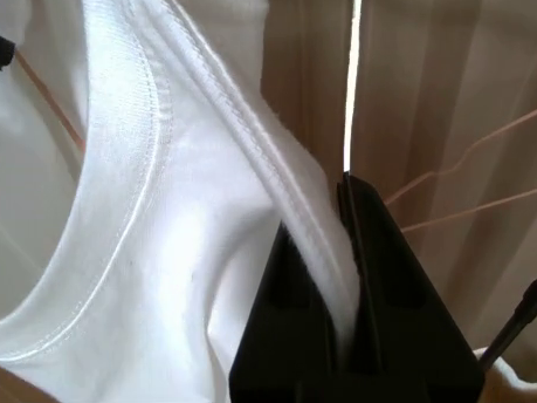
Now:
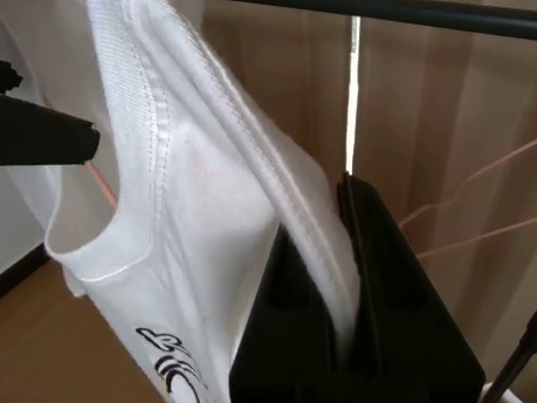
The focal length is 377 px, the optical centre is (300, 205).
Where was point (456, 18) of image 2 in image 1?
out of view
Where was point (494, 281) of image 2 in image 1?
[491, 251]
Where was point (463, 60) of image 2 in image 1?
[471, 19]
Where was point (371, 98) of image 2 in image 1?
[372, 61]
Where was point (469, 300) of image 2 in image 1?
[465, 269]
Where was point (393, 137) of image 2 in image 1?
[394, 102]
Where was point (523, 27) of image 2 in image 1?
out of view
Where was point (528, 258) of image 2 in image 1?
[527, 228]
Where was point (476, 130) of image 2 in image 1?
[481, 95]
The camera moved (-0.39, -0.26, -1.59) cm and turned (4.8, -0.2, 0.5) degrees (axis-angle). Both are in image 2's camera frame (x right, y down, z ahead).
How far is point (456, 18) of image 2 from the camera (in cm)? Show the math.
Same point in image 1: out of view, so can't triangulate
Depth ≈ 38.0 cm
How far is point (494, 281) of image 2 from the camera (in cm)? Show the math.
Same point in image 1: (491, 251)
Lens distortion: small
Corrected for the turn = (491, 251) rotated by (-4.8, 0.2, -0.5) degrees = (496, 282)
Parallax in x = 496 - 494 = 2 px, too small to triangulate
Depth ≈ 88.7 cm
